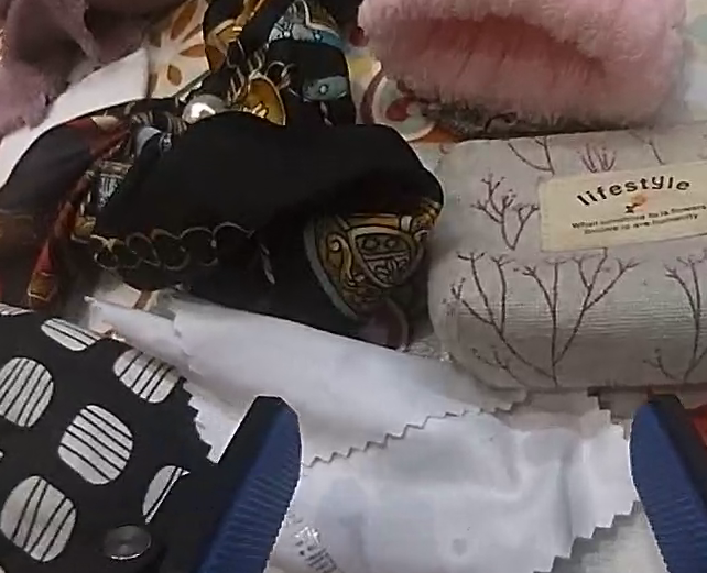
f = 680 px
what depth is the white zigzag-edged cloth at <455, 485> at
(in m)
Approximately 0.136 metres
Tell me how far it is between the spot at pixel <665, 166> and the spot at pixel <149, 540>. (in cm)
Approximately 14.4 centimetres
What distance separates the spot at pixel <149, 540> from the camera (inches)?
Approximately 3.2 inches
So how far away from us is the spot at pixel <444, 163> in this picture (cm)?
Approximately 18.6 centimetres
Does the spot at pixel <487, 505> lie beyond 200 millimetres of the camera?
No
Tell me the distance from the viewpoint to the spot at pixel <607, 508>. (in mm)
Approximately 133 millimetres
